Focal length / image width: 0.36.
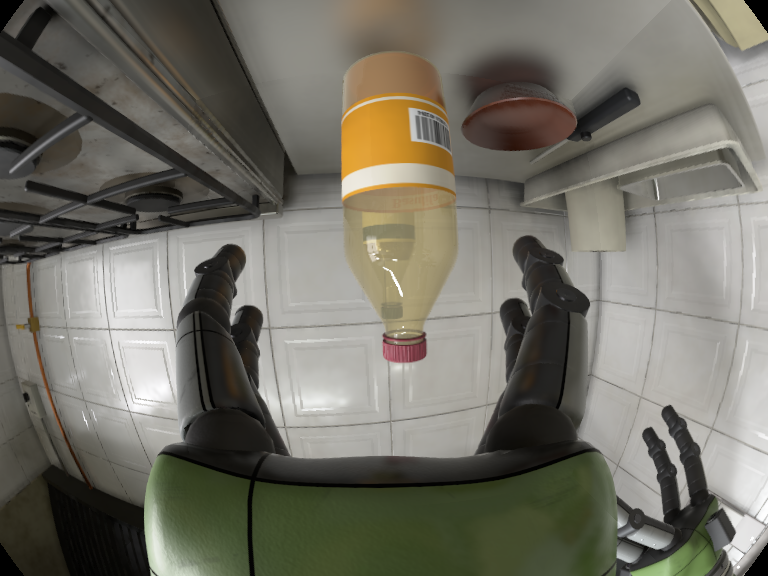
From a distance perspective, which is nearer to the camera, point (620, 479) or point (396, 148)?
point (396, 148)

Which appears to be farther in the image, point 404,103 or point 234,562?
point 404,103

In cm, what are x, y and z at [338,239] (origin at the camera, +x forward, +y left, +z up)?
(54.3, 9.1, 9.7)

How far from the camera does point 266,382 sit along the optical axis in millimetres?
542

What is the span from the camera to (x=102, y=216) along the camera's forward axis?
0.30 meters

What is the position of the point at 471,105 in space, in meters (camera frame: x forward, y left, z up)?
(0.274, -0.106, 0.221)

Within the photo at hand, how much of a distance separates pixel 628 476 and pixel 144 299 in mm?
1368

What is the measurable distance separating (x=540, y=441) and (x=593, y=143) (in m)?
0.49

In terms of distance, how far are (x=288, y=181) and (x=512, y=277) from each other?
541 mm

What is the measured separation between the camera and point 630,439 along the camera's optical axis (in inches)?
18.68

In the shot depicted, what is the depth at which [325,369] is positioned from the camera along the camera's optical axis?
559 millimetres

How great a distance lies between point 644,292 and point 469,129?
63.1 cm

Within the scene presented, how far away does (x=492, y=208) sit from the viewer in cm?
58.6

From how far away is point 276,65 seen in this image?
18.5 centimetres

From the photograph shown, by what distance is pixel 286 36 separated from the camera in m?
0.15

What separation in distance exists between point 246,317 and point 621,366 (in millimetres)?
879

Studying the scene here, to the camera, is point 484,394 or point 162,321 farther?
point 484,394

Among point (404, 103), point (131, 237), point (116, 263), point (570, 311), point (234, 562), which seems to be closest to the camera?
point (234, 562)

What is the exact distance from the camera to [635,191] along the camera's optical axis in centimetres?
35.9

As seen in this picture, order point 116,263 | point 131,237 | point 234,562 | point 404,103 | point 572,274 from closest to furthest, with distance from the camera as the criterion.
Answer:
point 234,562 < point 404,103 < point 131,237 < point 116,263 < point 572,274

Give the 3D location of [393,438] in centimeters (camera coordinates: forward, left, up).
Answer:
(59.4, -2.3, -35.8)

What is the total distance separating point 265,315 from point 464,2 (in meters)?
0.58

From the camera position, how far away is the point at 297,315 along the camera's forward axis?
54.3 centimetres
